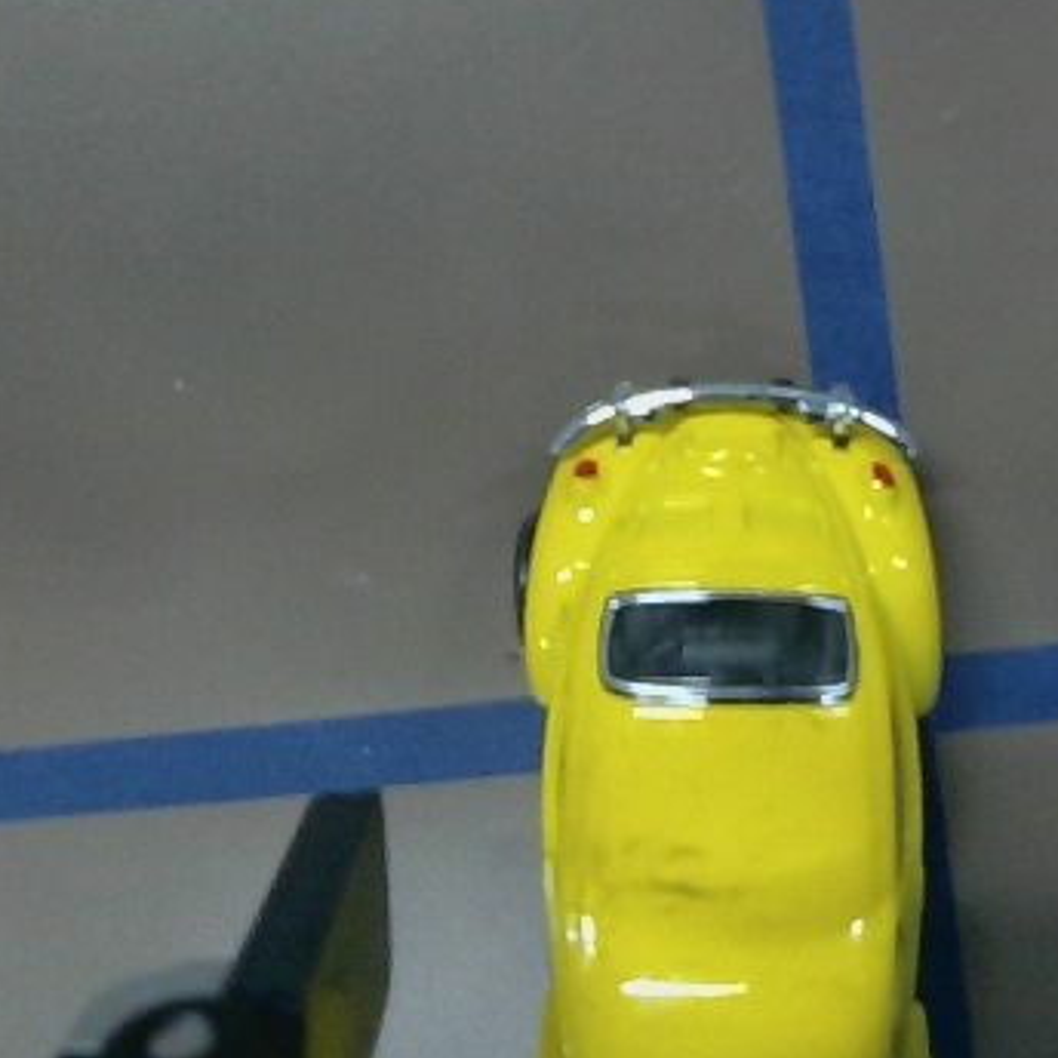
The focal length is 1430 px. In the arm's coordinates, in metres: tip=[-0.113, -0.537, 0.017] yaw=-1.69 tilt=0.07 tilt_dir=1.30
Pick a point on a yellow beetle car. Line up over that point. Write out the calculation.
Yellow beetle car: at (727, 564)
Where the gripper would land: (728, 844)
Gap right in the picture ≈ 0.000 m
Gap up in the picture ≈ 0.033 m
Picture right, in the arm's axes = (cos(yaw), sin(yaw)) = (cos(-1.69), sin(-1.69)) = (-0.119, -0.993)
Picture up, in the arm's axes = (-sin(yaw), cos(yaw)) = (0.993, -0.119)
Move = gap right × picture right + gap up × picture up = 0.000 × (-0.119, -0.993) + 0.033 × (0.993, -0.119) = (0.033, -0.004) m
New position = tip + move = (-0.113, -0.537) + (0.033, -0.004) = (-0.080, -0.541) m
Distance to move = √(0.033² + (-0.004)²) = 0.033 m
Lined up before moving (within 0.02 m)? 0.033 ≥ 0.02, so no
